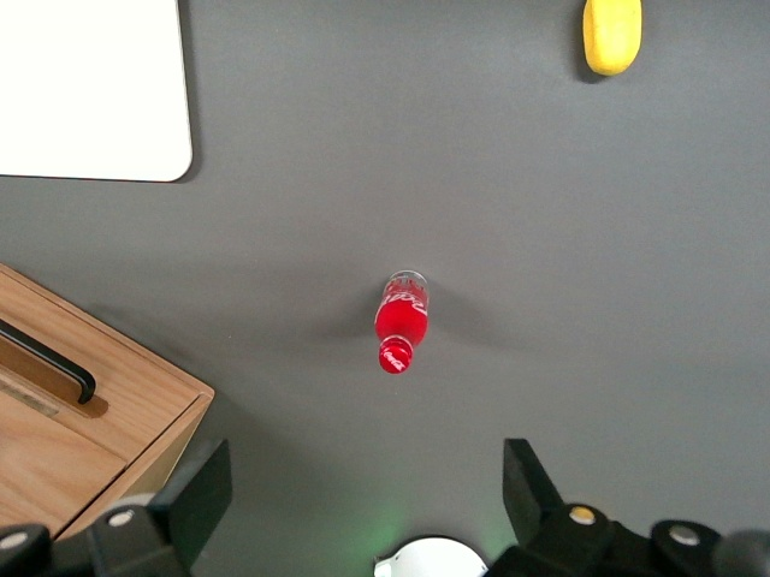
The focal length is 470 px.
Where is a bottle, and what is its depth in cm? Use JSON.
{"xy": [402, 313], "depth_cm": 43.7}
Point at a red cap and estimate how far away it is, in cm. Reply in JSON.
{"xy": [397, 349], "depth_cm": 38.6}
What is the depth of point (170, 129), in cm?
52.3
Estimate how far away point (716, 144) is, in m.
0.483
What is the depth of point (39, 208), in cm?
57.1
